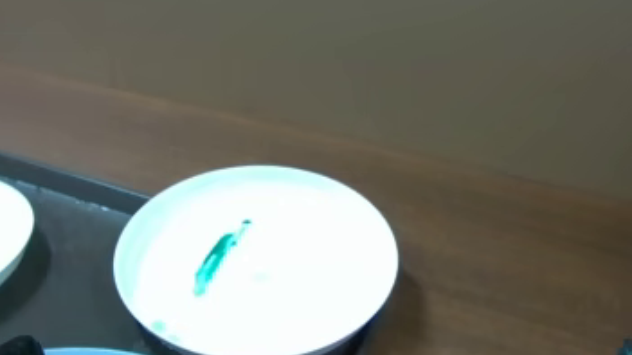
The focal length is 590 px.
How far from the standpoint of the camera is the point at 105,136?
1.961ft

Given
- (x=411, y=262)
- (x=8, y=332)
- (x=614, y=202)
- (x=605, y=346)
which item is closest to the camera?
(x=8, y=332)

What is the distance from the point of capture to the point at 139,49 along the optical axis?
2.234 ft

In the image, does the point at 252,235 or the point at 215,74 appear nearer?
the point at 252,235

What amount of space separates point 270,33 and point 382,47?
122mm

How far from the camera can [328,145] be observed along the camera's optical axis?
63.0 centimetres

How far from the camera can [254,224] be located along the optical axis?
0.437m

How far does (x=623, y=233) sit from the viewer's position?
528 millimetres

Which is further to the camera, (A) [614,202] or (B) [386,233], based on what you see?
(A) [614,202]

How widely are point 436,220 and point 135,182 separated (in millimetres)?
266

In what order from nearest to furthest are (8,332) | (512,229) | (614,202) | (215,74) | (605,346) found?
1. (8,332)
2. (605,346)
3. (512,229)
4. (614,202)
5. (215,74)

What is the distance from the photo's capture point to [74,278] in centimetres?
39.3

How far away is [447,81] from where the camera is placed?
1.939ft

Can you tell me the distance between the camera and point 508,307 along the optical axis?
0.418 metres

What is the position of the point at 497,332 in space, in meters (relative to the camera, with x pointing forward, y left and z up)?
(0.391, -0.122, -0.103)

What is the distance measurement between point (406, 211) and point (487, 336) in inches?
6.13

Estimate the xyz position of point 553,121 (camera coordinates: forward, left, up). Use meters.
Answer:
(0.577, -0.239, 0.056)

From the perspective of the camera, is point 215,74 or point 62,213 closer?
point 62,213

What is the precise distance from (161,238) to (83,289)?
59mm

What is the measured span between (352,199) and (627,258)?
0.249 metres

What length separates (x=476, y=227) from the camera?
1.675 feet

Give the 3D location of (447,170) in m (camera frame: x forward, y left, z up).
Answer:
(0.604, -0.137, 0.008)

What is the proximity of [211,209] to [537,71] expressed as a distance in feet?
1.121
